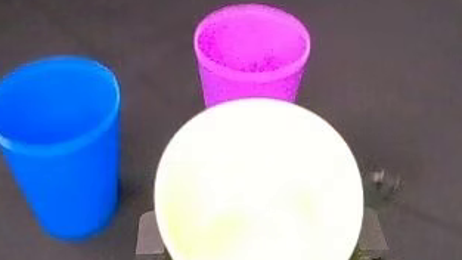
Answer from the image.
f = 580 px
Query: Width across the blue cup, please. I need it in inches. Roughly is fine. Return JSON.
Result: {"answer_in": 2}
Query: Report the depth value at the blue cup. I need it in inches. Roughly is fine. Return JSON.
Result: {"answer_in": 12}
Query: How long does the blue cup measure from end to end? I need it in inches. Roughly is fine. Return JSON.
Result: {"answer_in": 4}
